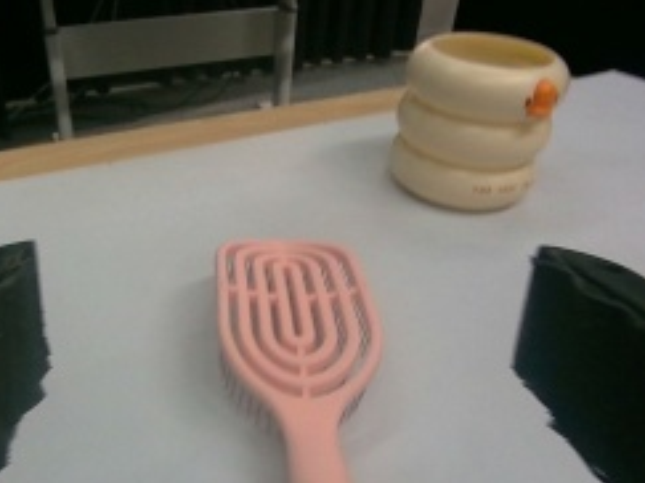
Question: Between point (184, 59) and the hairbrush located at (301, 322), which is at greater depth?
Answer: Point (184, 59) is further away.

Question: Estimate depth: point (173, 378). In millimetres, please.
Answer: Maybe 262mm.

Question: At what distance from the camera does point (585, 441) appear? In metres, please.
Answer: Around 0.093m.

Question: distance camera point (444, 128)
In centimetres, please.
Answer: 39.4cm or so.

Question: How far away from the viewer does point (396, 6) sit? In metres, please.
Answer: It's roughly 2.583m from the lens.

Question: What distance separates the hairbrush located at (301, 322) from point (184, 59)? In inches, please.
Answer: About 66.8in.

